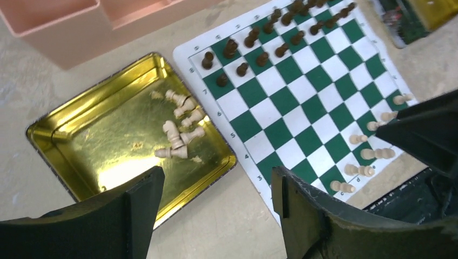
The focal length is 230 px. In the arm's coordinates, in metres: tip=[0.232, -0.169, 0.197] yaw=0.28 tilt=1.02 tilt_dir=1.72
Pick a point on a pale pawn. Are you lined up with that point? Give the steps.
Pale pawn: at (197, 114)
Going straight down, the gripper lands at: (200, 171)
Gap right in the image ≈ -0.007 m
Gap up in the image ≈ 0.075 m
Image right, in the arm's axes = (cos(yaw), sin(yaw)) = (cos(0.28), sin(0.28)) = (0.961, 0.276)
Image up, in the arm's axes = (-sin(yaw), cos(yaw)) = (-0.276, 0.961)
Move = gap right · image right + gap up · image up = -0.007 · (0.961, 0.276) + 0.075 · (-0.276, 0.961) = (-0.027, 0.070) m
Target = tip + move = (0.232, -0.169) + (-0.027, 0.070) = (0.205, -0.099) m
Distance to move = √((-0.027)² + 0.070²) = 0.075 m
Lined up (within 0.02 m)? 0.075 ≥ 0.02, so no
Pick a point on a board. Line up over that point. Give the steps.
Board: at (287, 111)
Going straight down, the gripper lands at: (200, 171)
Gap right in the image ≈ 0.130 m
Gap up in the image ≈ 0.091 m
Image right, in the arm's axes = (cos(yaw), sin(yaw)) = (cos(0.28), sin(0.28)) = (0.961, 0.276)
Image up, in the arm's axes = (-sin(yaw), cos(yaw)) = (-0.276, 0.961)
Move = gap right · image right + gap up · image up = 0.130 · (0.961, 0.276) + 0.091 · (-0.276, 0.961) = (0.100, 0.123) m
Target = tip + move = (0.232, -0.169) + (0.100, 0.123) = (0.332, -0.046) m
Distance to move = √(0.100² + 0.123²) = 0.159 m
Lined up before moving (within 0.02 m)? 0.159 ≥ 0.02, so no
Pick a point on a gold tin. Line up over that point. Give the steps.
Gold tin: at (96, 138)
Going straight down, the gripper lands at: (200, 171)
Gap right in the image ≈ -0.135 m
Gap up in the image ≈ 0.041 m
Image right, in the arm's axes = (cos(yaw), sin(yaw)) = (cos(0.28), sin(0.28)) = (0.961, 0.276)
Image up, in the arm's axes = (-sin(yaw), cos(yaw)) = (-0.276, 0.961)
Move = gap right · image right + gap up · image up = -0.135 · (0.961, 0.276) + 0.041 · (-0.276, 0.961) = (-0.141, 0.002) m
Target = tip + move = (0.232, -0.169) + (-0.141, 0.002) = (0.091, -0.167) m
Distance to move = √((-0.141)² + 0.002²) = 0.141 m
Lined up before moving (within 0.02 m)? 0.141 ≥ 0.02, so no
